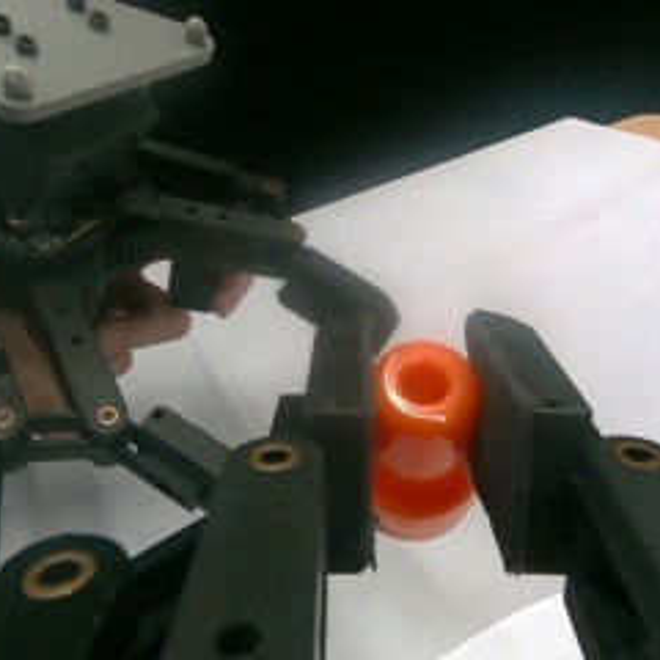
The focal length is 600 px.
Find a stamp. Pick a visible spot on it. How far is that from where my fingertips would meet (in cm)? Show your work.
Where the fingertips would meet: at (414, 364), depth ≈ 11.2 cm
Stamp: at (422, 435), depth ≈ 9.0 cm
Ahead = object depth - fingertip depth = 9.0 - 11.2 = -2.2 cm
Right of the fingertips ≈ -0.1 cm
Down from the fingertips ≈ 0.9 cm
Straight-line distance = sqrt(ahead^2 + right^2 + down^2) = sqrt((-2.2)^2 + (-0.1)^2 + 0.9^2) = 2.4 cm
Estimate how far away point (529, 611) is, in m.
0.189
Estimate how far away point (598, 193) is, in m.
0.413
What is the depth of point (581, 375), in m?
0.272
